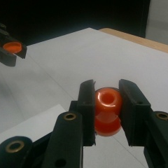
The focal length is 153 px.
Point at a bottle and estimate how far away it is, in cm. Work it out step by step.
Position in the image: (107, 111)
Opposite edges: (107, 136), (109, 87)
Size in the image = √((109 − 107)² + (136 − 87)²) = 49 px
Physical size ≈ 3.0 cm
Depth = focal length × physical size / size in the image = 153 × 3.0 / 49 = 9.4 cm
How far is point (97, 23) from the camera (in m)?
1.070
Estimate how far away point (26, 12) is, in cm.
65.2
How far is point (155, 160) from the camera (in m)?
0.064
